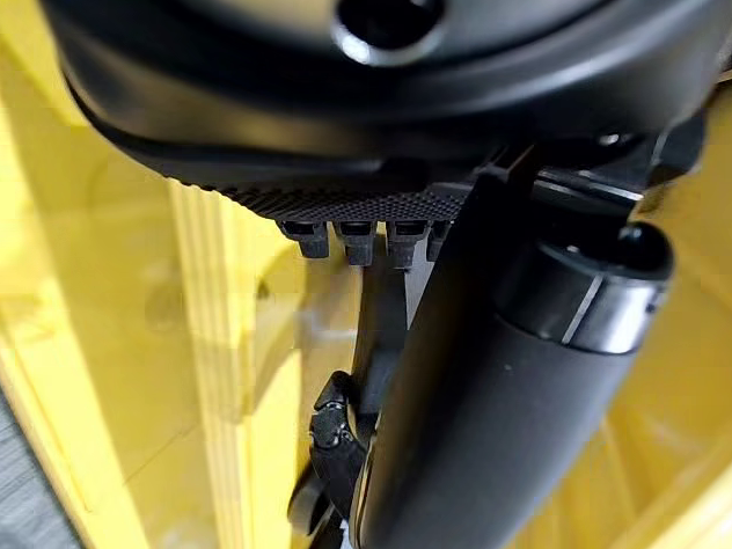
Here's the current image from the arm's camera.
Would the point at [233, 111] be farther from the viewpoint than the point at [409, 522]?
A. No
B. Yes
A
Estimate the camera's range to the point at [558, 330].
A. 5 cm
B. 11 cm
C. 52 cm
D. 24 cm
A
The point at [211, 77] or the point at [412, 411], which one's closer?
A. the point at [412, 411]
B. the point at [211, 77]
B
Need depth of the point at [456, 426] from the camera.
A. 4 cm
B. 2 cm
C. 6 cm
C
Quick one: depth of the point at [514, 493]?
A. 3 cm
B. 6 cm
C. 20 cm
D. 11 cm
B
